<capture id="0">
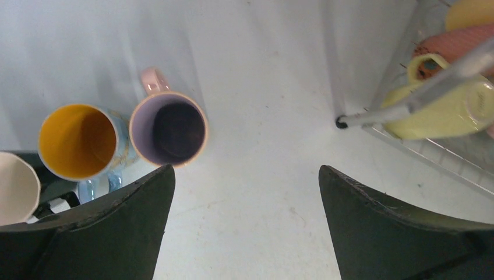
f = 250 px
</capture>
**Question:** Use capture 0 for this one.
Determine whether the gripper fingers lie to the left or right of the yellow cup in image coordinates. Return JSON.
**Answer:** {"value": "left"}

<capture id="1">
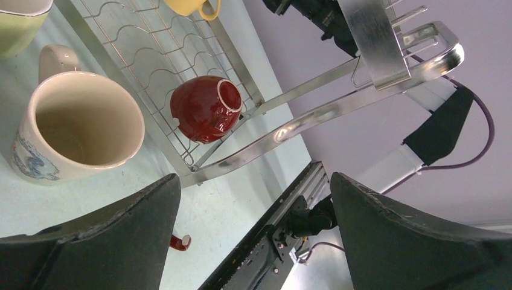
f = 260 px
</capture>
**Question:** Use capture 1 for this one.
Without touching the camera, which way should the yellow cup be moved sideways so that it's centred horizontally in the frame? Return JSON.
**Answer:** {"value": "right"}

